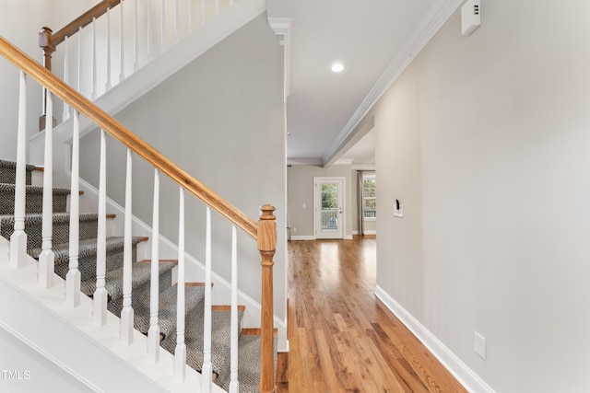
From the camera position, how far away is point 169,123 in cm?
240

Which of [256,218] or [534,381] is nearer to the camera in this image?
[534,381]

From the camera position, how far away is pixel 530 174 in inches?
54.2

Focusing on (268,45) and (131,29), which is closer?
(268,45)

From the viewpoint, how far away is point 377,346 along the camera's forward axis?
2330 millimetres

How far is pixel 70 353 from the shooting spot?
1.21 meters

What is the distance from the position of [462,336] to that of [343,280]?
2.48 m

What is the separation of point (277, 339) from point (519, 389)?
148 centimetres

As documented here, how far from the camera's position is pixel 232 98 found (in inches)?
92.8

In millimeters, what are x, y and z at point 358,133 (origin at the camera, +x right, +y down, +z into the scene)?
(1012, -1005, 4652)

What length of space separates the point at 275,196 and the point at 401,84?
1693mm

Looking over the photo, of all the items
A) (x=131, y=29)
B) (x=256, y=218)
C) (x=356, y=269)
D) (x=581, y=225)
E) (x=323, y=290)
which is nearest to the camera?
(x=581, y=225)

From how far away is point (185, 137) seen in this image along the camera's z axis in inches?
94.0

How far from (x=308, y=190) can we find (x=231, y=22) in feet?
22.5

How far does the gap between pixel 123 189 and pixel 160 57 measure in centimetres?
114

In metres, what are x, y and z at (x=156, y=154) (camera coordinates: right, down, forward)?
(-0.61, -0.19, 1.28)

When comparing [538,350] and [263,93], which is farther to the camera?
[263,93]

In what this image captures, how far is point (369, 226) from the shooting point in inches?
400

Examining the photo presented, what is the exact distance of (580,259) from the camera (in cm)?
116

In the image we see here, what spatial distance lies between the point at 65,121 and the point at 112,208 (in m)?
0.83

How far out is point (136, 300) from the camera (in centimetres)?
168

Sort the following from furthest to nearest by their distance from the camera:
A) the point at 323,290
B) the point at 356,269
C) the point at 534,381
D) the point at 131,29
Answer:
the point at 356,269
the point at 323,290
the point at 131,29
the point at 534,381

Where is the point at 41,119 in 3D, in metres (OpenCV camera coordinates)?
(-2.16, -0.66, 2.48)
